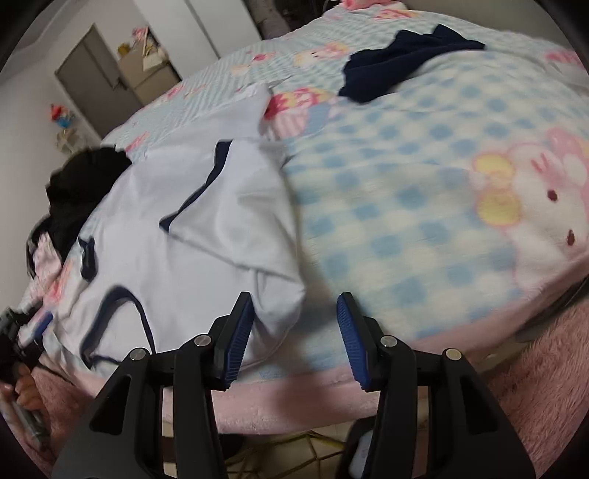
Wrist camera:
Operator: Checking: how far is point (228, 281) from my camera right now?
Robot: ~13.2cm
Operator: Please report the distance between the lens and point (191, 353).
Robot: ~6.7cm
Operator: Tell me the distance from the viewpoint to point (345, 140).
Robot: ~18.1cm
